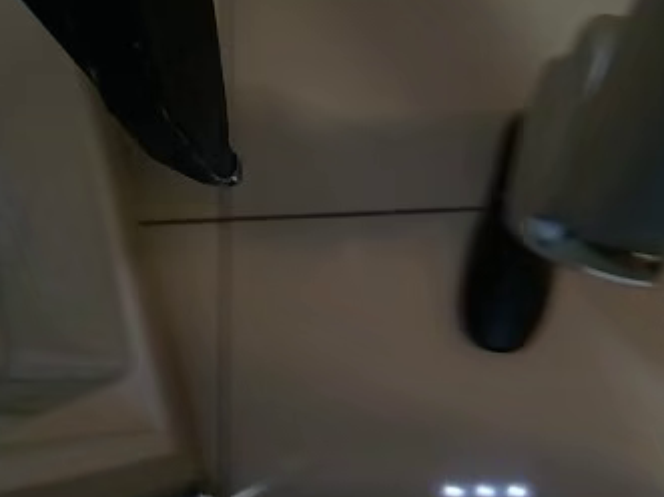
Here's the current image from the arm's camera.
please estimate depth for the point at x=137, y=105
Answer: 3.6in
Which is the far one, the point at x=153, y=91 or the point at x=239, y=293?
Answer: the point at x=239, y=293
Tell me which of the point at x=229, y=371 and the point at x=584, y=241 sits nearer to the lens.
Answer: the point at x=584, y=241
Please tell me the depth of the point at x=229, y=311 as seen from the camera.
Answer: 25.2in
